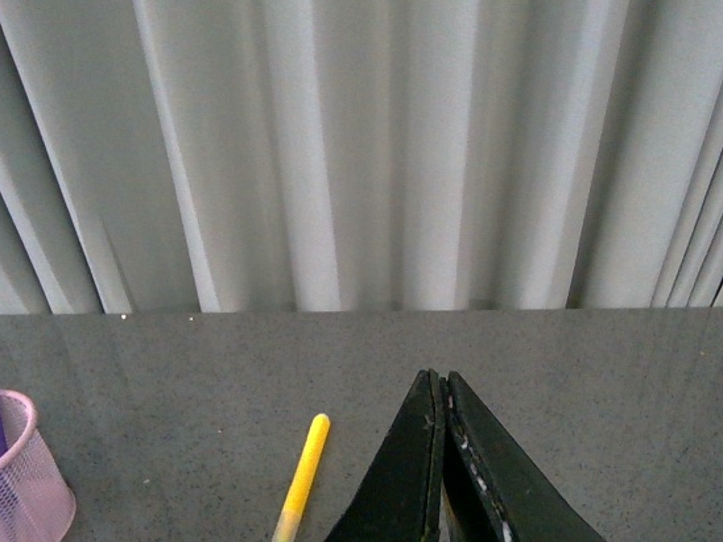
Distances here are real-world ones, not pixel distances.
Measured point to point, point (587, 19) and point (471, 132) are fourteen centimetres apart.
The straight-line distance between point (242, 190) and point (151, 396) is twenty-four centimetres.
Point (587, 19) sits forty-five centimetres from the camera.
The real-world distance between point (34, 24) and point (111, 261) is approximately twenty-five centimetres.
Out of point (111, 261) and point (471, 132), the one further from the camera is point (111, 261).
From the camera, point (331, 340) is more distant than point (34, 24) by twelve centimetres.
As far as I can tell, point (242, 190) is sixty centimetres from the camera.
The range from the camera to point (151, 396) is fifty-two centimetres.
